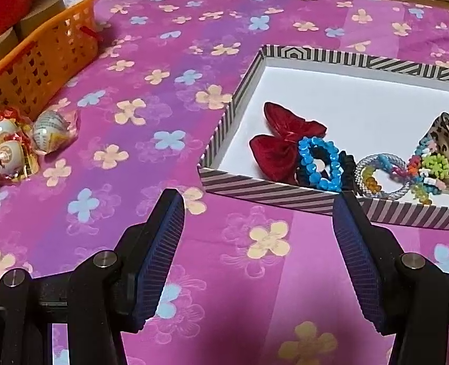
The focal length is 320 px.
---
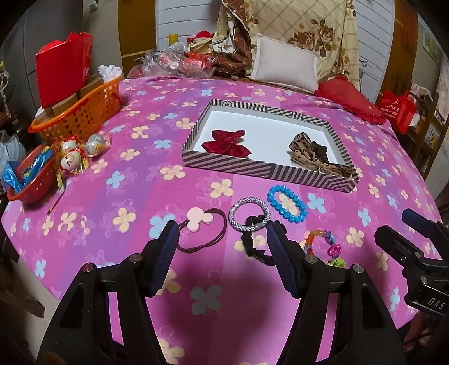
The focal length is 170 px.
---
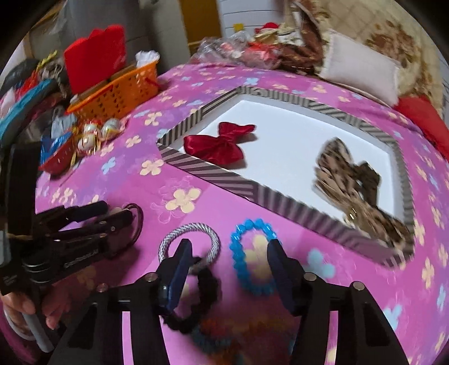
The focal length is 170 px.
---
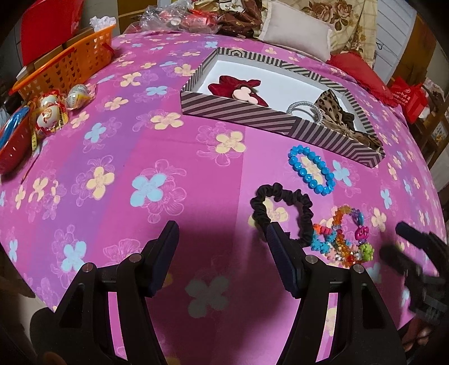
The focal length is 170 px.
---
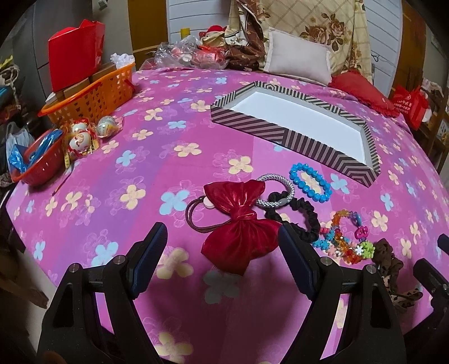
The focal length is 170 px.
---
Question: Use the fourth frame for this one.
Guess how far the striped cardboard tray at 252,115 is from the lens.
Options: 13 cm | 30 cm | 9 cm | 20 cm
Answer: 20 cm

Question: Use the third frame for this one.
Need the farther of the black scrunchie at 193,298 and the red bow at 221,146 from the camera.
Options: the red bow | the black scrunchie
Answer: the red bow

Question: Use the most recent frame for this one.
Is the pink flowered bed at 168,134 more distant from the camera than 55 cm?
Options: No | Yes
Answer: No

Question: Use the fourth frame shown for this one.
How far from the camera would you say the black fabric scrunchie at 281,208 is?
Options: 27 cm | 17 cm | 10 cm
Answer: 17 cm

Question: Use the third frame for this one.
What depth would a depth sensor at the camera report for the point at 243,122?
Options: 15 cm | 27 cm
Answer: 27 cm

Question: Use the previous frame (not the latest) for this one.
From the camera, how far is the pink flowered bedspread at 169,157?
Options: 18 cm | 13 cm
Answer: 18 cm

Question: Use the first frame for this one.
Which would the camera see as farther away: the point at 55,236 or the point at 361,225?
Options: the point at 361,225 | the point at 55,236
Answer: the point at 55,236

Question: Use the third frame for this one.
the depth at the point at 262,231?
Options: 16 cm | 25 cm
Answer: 16 cm

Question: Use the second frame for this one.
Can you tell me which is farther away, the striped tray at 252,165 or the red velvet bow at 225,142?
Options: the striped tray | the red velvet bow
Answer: the red velvet bow

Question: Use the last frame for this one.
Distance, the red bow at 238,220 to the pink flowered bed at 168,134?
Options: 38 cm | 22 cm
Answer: 22 cm

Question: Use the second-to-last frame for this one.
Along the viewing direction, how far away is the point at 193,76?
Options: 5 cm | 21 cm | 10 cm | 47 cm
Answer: 21 cm

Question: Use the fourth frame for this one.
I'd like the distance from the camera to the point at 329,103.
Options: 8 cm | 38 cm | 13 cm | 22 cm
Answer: 22 cm

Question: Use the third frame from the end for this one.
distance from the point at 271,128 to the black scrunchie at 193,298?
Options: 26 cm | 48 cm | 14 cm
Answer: 26 cm

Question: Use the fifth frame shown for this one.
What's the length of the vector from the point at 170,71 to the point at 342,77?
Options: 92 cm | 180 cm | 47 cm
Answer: 92 cm

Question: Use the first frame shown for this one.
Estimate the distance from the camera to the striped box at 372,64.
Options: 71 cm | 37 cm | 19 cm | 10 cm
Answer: 37 cm

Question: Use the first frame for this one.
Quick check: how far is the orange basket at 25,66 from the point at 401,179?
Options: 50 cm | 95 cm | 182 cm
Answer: 50 cm

